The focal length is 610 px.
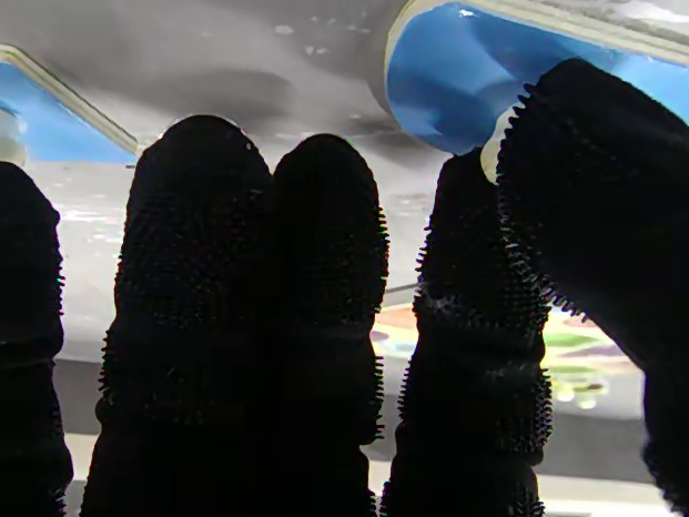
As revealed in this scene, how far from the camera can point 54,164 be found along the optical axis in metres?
0.12

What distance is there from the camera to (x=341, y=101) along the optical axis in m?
0.10

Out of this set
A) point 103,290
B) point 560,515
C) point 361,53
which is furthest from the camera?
point 560,515

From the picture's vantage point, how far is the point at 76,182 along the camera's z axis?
12.9 cm

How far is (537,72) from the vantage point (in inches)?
3.22

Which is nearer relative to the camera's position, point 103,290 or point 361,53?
point 361,53

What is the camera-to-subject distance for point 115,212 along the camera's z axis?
5.74 inches

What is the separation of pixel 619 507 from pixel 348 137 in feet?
3.57

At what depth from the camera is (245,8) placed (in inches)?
2.88

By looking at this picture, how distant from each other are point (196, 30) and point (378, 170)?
5.2 cm

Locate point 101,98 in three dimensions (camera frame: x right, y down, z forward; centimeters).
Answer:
(-3.9, -2.6, 9.3)

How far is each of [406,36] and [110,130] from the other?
5.4 centimetres

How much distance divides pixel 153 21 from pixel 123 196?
0.222ft

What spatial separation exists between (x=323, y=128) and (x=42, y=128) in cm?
4.8

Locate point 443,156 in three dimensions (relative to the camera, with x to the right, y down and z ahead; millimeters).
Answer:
(18, -19, 116)

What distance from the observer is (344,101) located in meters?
0.10

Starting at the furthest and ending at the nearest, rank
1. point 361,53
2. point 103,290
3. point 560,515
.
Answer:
point 560,515
point 103,290
point 361,53

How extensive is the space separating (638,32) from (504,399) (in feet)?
0.21

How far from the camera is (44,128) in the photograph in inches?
3.82

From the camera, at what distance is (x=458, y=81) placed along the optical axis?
0.09m

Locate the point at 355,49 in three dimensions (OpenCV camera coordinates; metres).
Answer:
(0.001, -0.028, 0.082)
